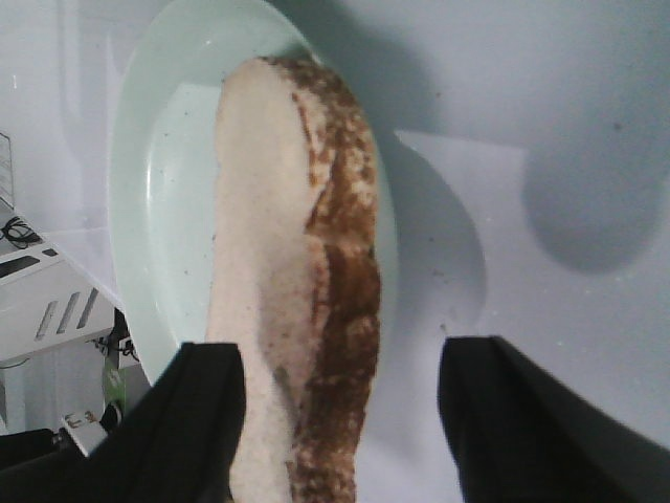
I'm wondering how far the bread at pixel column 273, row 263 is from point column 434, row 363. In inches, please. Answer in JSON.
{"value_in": 2.3}
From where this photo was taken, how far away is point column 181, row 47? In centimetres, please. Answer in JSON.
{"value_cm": 21.6}
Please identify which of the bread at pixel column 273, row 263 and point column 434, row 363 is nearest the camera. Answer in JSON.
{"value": "bread at pixel column 273, row 263"}
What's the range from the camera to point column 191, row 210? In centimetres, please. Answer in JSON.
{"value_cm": 24.1}
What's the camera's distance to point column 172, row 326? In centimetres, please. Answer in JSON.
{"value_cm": 26.3}
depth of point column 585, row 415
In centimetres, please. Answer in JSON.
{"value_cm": 7.8}
